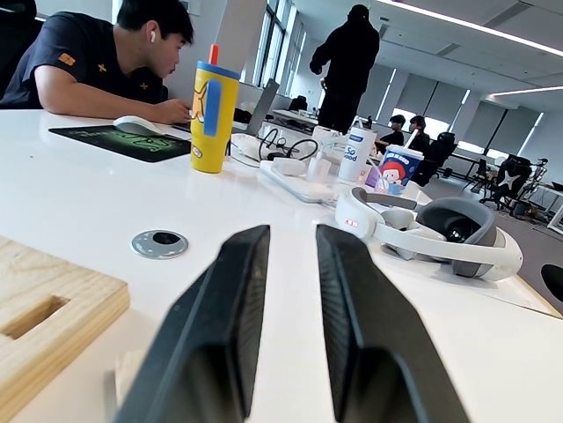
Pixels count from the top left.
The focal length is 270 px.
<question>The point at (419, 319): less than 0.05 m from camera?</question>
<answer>No.</answer>
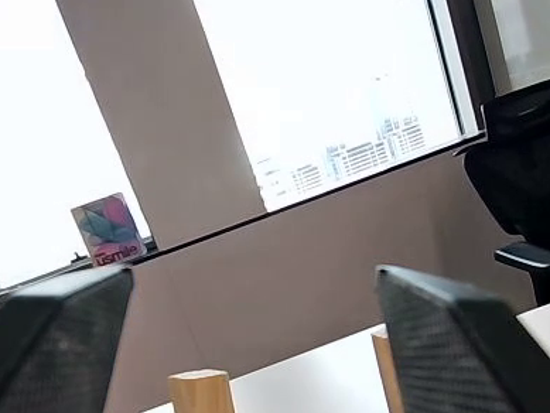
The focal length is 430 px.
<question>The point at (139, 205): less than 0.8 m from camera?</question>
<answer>No.</answer>
